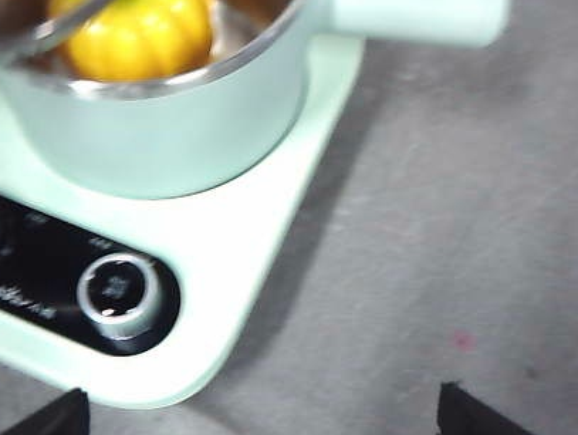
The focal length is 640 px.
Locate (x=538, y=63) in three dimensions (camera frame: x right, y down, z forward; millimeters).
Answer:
(162, -100, 432)

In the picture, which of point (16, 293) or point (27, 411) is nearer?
point (16, 293)

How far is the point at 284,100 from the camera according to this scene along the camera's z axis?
30.4 centimetres

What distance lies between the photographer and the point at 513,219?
378 mm

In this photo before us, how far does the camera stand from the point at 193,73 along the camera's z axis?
0.786 ft

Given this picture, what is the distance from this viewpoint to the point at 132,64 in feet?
0.999

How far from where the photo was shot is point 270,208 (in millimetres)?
313

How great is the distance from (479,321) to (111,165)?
208 mm

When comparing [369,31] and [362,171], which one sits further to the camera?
[362,171]

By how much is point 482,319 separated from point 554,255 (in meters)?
0.059

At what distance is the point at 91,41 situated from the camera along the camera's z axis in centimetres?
30.0

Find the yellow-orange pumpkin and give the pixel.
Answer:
[138,14]

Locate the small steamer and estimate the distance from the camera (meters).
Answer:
[166, 128], 0.261 meters

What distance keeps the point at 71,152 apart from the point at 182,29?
8.0 centimetres

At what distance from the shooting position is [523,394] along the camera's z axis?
0.331 m

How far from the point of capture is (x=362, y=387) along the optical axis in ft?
1.082

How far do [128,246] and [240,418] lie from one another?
0.104 m

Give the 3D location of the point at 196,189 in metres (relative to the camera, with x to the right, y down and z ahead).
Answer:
(-0.045, -0.014, 0.312)

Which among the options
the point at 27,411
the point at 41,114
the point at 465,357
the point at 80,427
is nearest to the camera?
the point at 80,427
